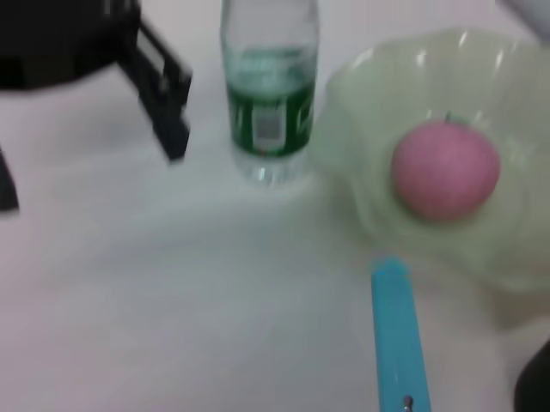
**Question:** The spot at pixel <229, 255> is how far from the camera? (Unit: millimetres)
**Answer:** The depth is 345 mm.

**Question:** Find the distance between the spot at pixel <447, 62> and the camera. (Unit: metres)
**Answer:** The camera is 0.406 m from the spot at pixel <447, 62>.

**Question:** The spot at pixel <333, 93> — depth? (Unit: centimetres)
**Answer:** Estimated at 36.7 cm.

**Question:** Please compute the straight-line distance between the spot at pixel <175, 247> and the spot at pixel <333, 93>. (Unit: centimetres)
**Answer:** That's roughly 15.2 cm.

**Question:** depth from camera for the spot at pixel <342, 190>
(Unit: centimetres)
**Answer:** Estimated at 37.9 cm.

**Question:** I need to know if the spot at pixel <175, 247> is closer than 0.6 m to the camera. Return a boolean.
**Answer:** True

